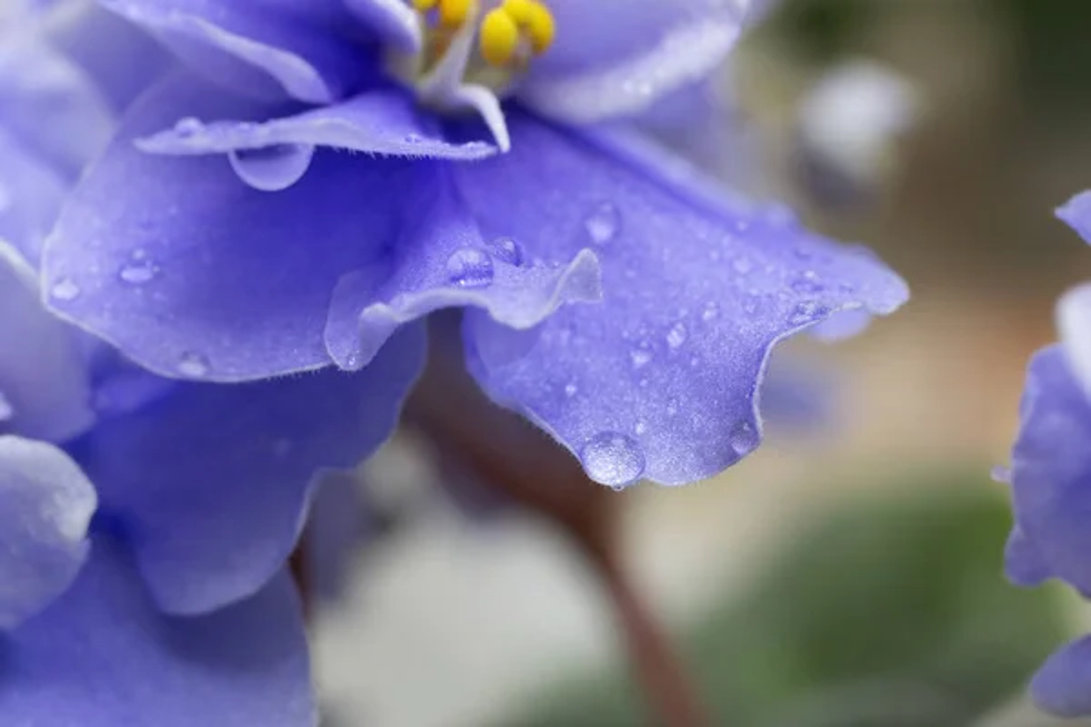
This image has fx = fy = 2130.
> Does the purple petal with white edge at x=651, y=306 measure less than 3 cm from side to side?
Yep.
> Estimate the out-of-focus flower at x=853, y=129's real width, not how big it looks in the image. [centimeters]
0.7 cm.
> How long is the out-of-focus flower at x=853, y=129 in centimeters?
1.0 cm.
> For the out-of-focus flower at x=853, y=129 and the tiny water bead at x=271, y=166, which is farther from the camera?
The out-of-focus flower.
